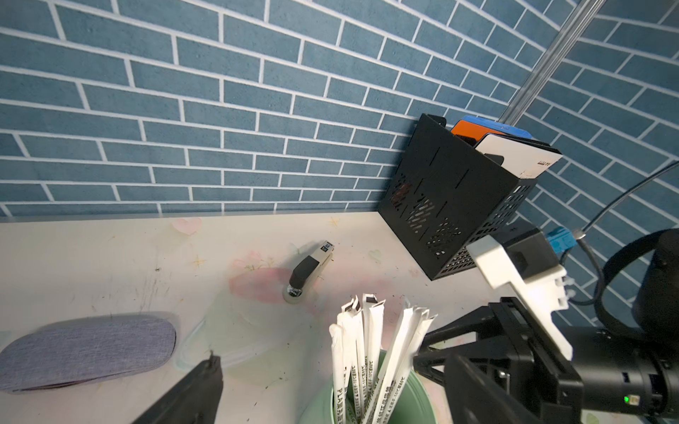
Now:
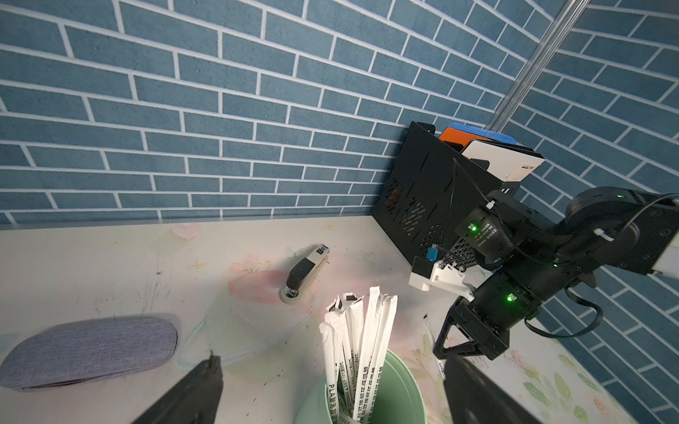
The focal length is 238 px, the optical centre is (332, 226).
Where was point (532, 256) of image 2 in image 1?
moved
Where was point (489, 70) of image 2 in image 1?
[504, 60]
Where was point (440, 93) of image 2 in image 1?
[452, 83]
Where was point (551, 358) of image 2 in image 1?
hidden
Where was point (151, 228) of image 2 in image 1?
[151, 222]
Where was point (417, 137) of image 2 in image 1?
[428, 131]
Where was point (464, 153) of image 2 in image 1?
[477, 147]
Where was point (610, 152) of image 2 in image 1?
[633, 148]
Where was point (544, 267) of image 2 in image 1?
moved
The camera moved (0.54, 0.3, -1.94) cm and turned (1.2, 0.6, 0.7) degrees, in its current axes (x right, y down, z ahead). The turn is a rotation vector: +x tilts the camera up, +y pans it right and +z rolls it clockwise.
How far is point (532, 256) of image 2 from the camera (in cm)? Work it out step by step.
Same point in image 1: it moved, so can't triangulate
Depth by eye ≈ 26.4 cm
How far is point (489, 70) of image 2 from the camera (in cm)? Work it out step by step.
Same point in image 1: (504, 60)
Lens distortion: small, but non-square pixels can throw off triangulation
Depth by eye ≈ 59.1 cm
